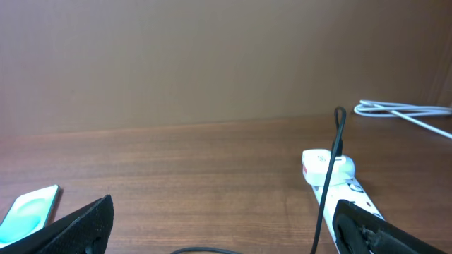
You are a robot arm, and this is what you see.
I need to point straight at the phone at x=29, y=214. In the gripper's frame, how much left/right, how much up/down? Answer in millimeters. Move 316 mm left and 210 mm down.
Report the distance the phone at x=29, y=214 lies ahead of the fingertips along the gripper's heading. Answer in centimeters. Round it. Close to 20 cm.
